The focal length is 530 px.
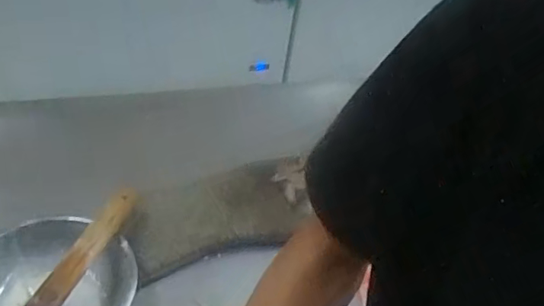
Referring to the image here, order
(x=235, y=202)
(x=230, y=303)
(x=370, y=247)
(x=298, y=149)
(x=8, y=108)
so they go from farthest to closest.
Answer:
(x=298, y=149) → (x=8, y=108) → (x=235, y=202) → (x=230, y=303) → (x=370, y=247)

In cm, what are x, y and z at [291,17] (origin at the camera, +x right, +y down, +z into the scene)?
(8.4, -60.5, 242.1)

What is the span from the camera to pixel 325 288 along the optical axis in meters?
0.454

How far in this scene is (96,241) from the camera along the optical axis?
0.693 m

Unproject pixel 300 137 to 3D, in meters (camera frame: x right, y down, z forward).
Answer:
(0.065, -0.036, 1.235)

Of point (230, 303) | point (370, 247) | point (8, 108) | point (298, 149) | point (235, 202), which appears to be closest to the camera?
point (370, 247)

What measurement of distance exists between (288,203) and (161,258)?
23.3 cm

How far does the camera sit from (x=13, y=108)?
104.2 cm

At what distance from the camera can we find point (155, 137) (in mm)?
1094

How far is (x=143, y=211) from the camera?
0.796 m

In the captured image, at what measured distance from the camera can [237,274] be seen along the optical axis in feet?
2.617

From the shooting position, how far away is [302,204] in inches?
35.38

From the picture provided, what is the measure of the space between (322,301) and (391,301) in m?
0.070

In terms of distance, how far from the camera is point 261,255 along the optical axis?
829 mm

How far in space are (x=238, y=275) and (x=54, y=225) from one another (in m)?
0.281

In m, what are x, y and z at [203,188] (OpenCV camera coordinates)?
(-0.113, 0.059, 0.875)

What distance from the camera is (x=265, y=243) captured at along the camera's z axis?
847 millimetres

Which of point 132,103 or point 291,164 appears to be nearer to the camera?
point 291,164

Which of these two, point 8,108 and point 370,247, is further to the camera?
point 8,108

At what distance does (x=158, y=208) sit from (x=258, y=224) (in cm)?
16.2

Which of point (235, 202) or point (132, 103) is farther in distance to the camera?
point (132, 103)

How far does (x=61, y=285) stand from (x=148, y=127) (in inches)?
20.68

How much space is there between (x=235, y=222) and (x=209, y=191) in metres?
0.069
